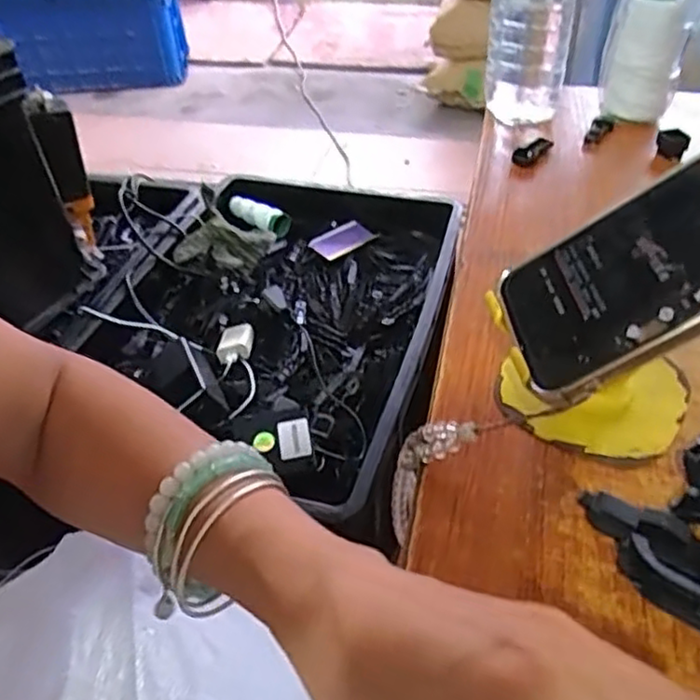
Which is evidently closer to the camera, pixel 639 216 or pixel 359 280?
pixel 639 216

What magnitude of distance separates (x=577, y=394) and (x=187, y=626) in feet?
0.812

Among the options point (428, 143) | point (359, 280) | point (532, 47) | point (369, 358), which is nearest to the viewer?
point (532, 47)

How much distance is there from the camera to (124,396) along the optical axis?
31.8 centimetres

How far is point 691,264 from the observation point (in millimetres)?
264

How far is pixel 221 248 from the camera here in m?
0.987

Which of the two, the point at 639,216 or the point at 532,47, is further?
the point at 532,47

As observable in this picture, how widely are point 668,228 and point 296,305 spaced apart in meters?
0.688

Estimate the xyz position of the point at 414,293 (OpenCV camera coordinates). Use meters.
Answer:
(0.093, -0.083, 0.927)

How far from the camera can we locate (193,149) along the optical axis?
6.230ft

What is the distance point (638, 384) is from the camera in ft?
1.082

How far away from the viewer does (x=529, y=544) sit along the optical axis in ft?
0.917

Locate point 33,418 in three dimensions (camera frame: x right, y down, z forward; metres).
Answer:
(-0.141, 0.029, 0.309)

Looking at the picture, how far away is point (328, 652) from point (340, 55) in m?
2.553

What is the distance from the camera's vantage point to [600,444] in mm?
312

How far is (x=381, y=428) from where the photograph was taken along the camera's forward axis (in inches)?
29.85

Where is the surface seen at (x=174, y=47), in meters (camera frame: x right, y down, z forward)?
(-0.584, -1.023, 2.198)

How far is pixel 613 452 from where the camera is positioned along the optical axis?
309 millimetres

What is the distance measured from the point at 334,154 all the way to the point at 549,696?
5.804 ft

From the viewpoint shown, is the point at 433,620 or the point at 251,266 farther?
the point at 251,266

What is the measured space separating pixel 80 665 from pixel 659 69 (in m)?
0.592

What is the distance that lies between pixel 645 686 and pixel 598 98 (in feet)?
1.731

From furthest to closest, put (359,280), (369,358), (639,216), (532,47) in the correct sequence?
(359,280)
(369,358)
(532,47)
(639,216)
